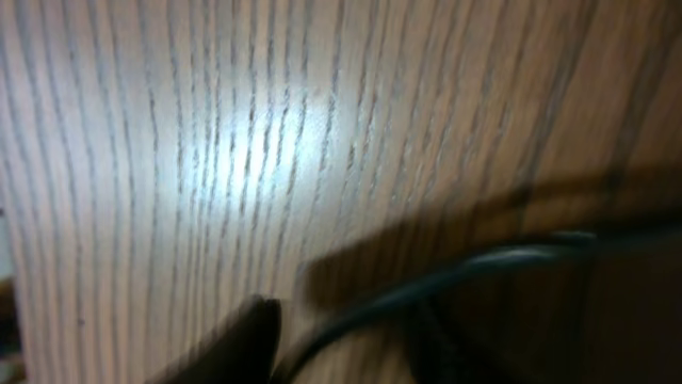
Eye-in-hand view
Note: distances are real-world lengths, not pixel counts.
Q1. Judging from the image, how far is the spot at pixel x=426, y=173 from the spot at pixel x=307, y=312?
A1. 57 mm

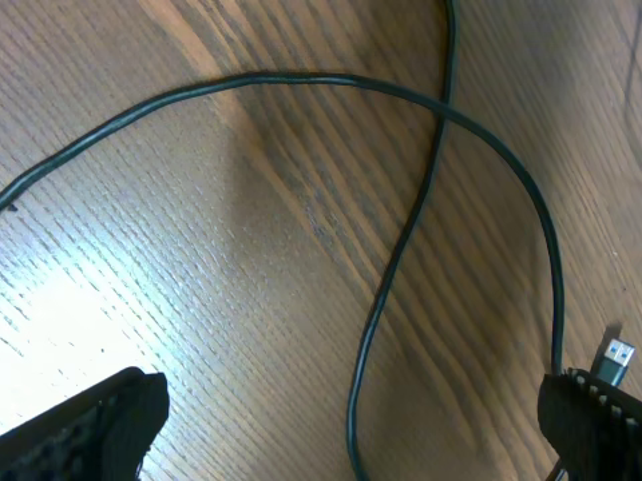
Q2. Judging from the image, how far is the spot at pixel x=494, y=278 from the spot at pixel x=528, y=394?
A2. 77 mm

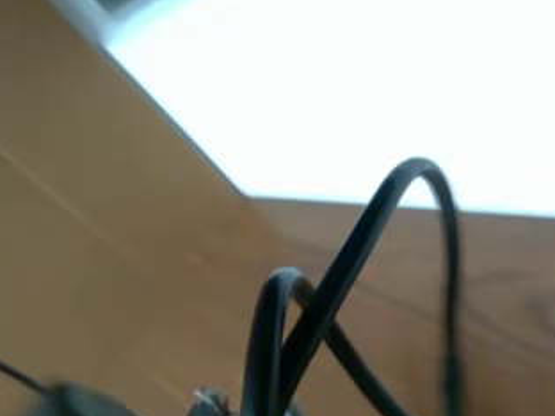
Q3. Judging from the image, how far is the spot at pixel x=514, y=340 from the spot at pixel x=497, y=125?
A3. 190 mm

